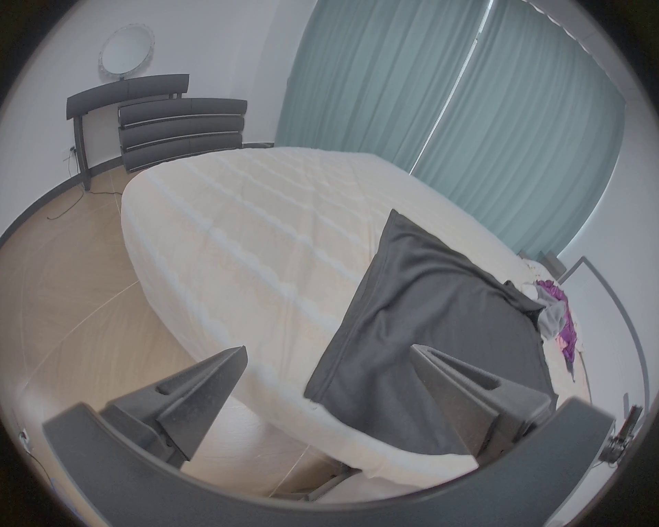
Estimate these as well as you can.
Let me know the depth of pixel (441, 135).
Pixel (441, 135) appears at a camera distance of 112.3 cm.
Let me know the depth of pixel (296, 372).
Pixel (296, 372) appears at a camera distance of 13.8 cm.
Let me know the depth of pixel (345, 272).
Pixel (345, 272) appears at a camera distance of 23.2 cm.
